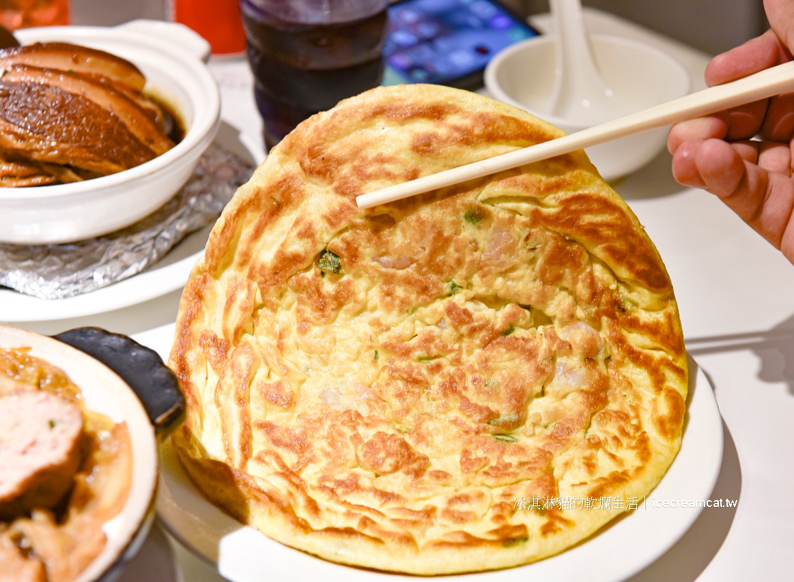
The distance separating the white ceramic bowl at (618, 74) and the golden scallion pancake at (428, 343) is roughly 0.309 m.
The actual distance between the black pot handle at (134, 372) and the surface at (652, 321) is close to 0.198 m.
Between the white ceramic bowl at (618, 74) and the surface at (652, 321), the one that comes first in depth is the surface at (652, 321).
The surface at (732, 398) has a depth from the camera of 0.474 m.
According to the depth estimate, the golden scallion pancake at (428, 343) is 0.430 m from the camera.
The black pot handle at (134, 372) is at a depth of 0.372 m.
